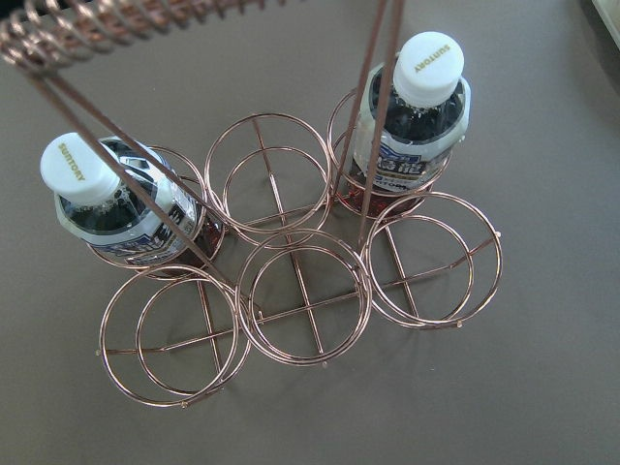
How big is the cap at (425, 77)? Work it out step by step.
True size ~ 3.5 cm
Edge pixels: (416, 105), (440, 33)
Size in pixels = sqrt((440 - 416)**2 + (105 - 33)**2) = 76 px
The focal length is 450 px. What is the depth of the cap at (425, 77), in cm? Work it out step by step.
Distance from the camera = focal length * true size / size in pixels = 450 * 3.5 / 76 = 20.7 cm
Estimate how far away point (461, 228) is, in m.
0.409
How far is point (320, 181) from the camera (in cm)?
42.4
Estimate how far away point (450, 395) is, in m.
0.374
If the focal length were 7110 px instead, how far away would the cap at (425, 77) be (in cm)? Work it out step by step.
Distance from the camera = focal length * true size / size in pixels = 7110 * 3.5 / 76 = 327.4 cm
